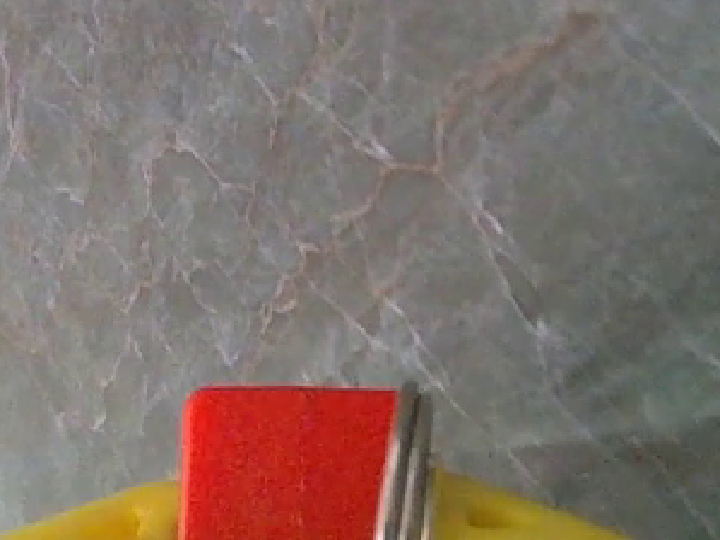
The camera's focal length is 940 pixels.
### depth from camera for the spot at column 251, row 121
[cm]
approximately 14.3 cm

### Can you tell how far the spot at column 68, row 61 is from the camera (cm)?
approximately 18.1 cm

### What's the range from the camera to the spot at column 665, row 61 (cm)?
approximately 9.1 cm

